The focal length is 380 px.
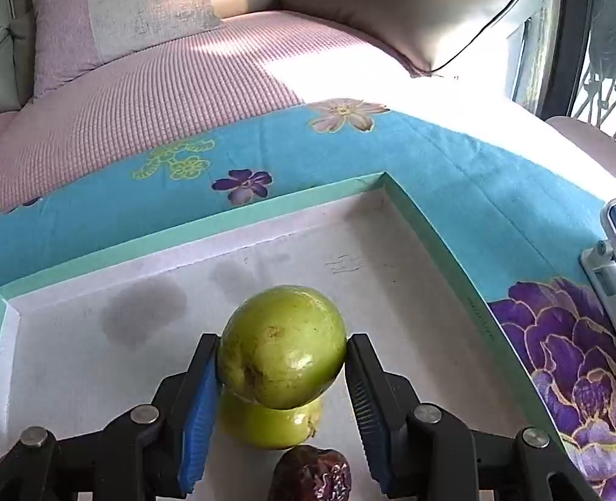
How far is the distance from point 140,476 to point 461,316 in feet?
0.567

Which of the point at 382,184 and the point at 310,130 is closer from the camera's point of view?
the point at 382,184

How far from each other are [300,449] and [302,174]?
0.686 feet

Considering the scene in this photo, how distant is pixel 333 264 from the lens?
228 mm

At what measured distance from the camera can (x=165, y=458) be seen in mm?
65

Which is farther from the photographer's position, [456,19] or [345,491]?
[456,19]

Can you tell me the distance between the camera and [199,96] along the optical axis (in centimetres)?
41.4

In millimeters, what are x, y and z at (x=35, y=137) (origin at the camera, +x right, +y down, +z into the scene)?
(-390, -164, 416)

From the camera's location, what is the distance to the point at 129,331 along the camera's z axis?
205 mm

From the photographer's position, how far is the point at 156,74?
1.506ft

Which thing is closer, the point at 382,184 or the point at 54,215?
the point at 382,184

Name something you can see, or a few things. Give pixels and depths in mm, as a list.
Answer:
- green fruit [281,355]: 99 mm

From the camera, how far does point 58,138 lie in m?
0.395

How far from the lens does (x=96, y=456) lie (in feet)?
0.191

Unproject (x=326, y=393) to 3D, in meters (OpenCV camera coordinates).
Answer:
(0.010, 0.071, 0.175)

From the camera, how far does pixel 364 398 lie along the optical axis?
0.093 metres

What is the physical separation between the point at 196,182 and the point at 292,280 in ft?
0.438

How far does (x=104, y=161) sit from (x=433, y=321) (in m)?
0.371
